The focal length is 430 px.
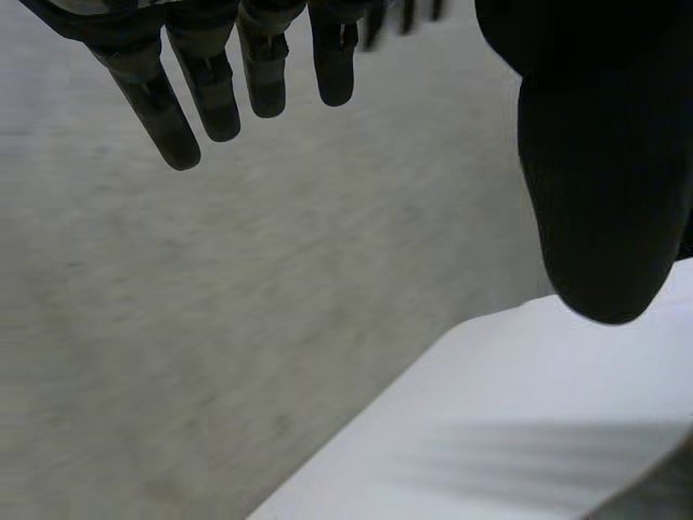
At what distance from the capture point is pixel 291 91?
87.8 centimetres

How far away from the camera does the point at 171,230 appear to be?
663mm

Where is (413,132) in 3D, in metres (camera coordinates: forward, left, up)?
(1.041, -0.161, 0.321)

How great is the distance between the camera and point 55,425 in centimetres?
51.3

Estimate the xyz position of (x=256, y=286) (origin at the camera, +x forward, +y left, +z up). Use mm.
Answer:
(714, 153, -39)

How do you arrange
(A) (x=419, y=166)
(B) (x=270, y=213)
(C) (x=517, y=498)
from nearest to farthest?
1. (C) (x=517, y=498)
2. (B) (x=270, y=213)
3. (A) (x=419, y=166)

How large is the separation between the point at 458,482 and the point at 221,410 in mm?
366

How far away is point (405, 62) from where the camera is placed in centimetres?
109.9

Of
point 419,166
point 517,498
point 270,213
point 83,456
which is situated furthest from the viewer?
point 419,166

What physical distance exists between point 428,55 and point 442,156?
1.033ft

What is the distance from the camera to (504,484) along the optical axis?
1.209 ft

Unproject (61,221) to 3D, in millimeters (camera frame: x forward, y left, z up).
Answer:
(583, 396, 58)

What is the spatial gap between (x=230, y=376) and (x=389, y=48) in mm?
888

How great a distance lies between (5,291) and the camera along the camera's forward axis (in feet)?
1.725

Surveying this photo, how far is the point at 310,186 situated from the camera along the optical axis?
0.838 metres

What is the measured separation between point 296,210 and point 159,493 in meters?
0.497

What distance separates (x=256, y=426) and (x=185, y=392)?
0.118 meters

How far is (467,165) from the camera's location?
1.132m

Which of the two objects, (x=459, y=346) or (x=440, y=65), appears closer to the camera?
(x=459, y=346)

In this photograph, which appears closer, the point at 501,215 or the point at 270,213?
the point at 270,213

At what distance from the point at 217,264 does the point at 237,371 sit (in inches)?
6.77

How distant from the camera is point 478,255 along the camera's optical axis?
1052mm

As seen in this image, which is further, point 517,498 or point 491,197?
point 491,197
